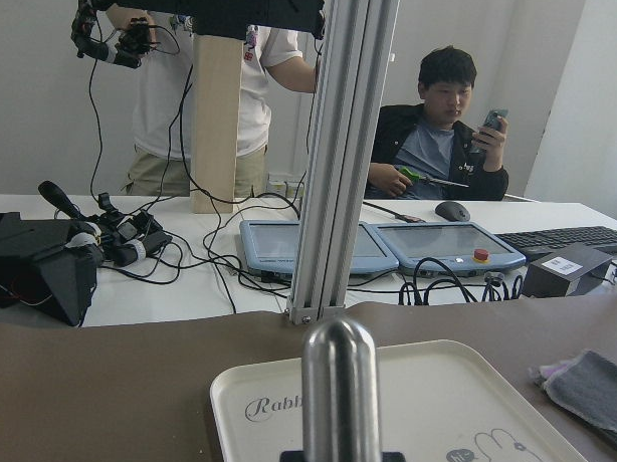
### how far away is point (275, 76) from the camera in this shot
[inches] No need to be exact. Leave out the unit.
61

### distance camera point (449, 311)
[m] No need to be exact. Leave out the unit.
0.64

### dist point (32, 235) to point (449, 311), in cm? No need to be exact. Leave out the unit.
58

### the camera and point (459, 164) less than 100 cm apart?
No

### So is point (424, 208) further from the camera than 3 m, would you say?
No

